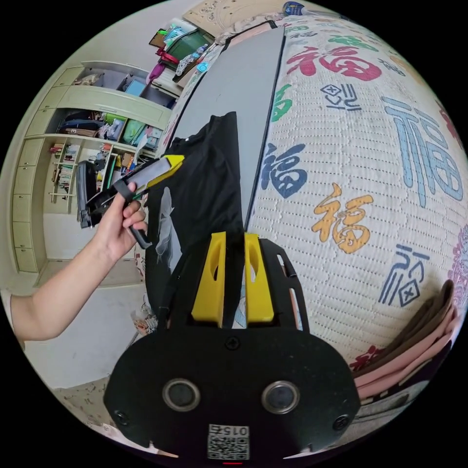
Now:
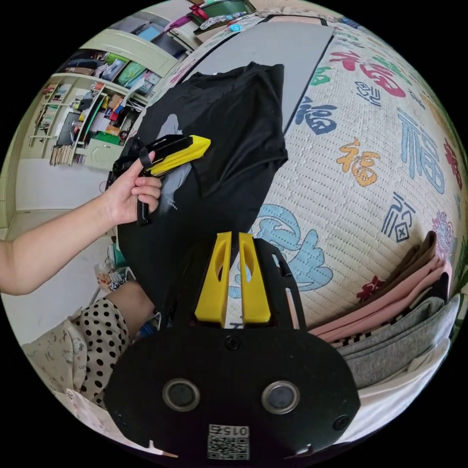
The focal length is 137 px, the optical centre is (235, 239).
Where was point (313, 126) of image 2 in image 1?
[280, 188]
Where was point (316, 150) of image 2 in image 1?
[287, 221]
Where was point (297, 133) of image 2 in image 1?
[265, 201]
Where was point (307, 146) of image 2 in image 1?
[276, 217]
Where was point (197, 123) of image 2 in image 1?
[182, 201]
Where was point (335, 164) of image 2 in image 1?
[311, 233]
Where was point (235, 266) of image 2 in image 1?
hidden
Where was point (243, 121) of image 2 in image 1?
[213, 200]
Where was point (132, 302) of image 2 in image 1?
hidden
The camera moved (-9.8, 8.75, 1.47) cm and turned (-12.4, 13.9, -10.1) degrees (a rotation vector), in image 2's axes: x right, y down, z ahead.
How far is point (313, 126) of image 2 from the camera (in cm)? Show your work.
In image 1: (280, 188)
Lens distortion: too large to triangulate
Depth by eye ≈ 16.7 cm
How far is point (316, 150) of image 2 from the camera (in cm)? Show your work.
In image 1: (287, 221)
Lens distortion: too large to triangulate
Depth by eye ≈ 17.3 cm
